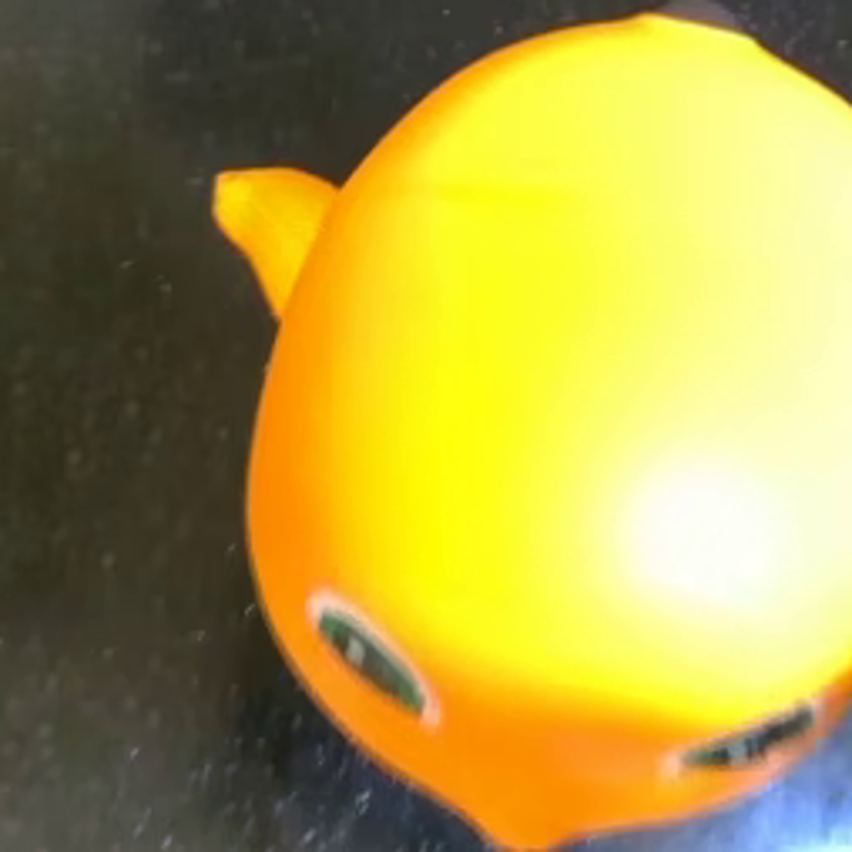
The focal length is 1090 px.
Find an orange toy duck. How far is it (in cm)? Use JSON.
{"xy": [602, 427], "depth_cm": 7.3}
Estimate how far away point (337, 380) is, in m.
0.08
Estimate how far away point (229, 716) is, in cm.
20.6
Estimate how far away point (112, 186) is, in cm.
22.9
